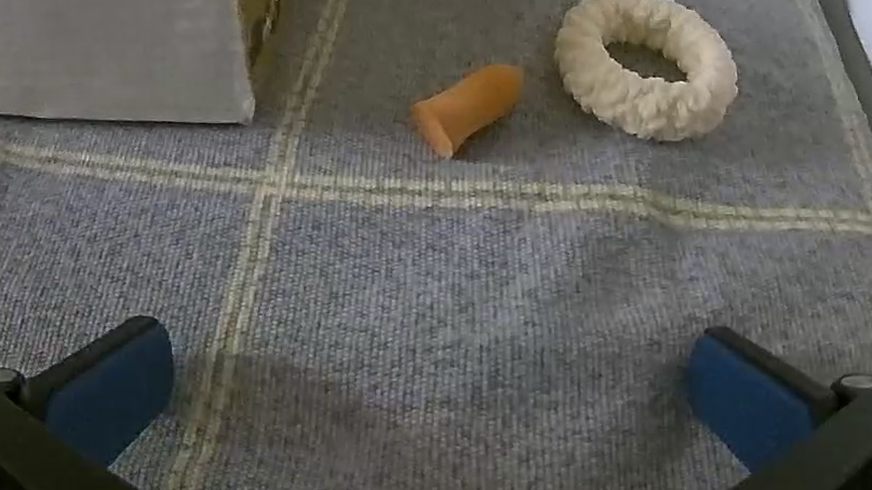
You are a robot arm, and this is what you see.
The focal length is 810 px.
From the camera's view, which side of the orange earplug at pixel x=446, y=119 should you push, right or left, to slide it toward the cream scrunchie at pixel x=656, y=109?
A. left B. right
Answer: A.
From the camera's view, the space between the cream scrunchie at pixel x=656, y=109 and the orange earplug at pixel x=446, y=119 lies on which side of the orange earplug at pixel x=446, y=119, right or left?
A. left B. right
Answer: B.
